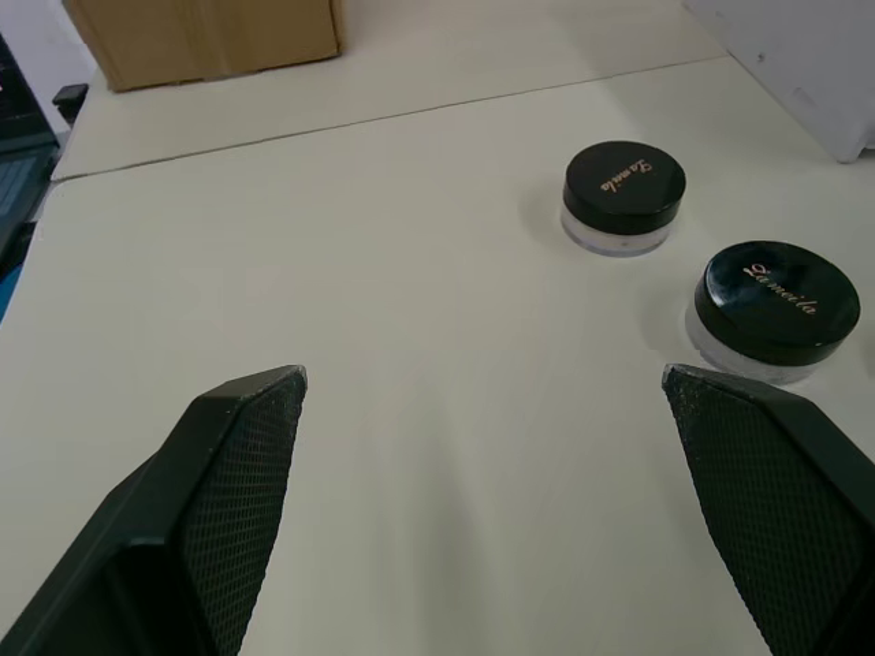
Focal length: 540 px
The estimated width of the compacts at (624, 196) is 50 mm.
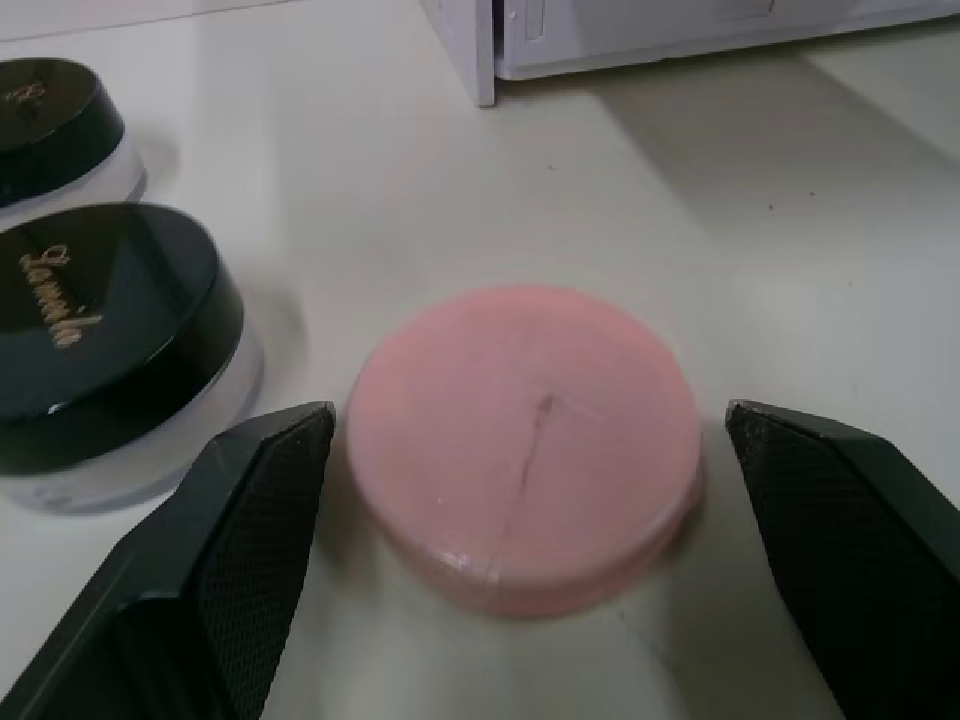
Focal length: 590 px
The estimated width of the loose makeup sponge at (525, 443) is 54 mm.
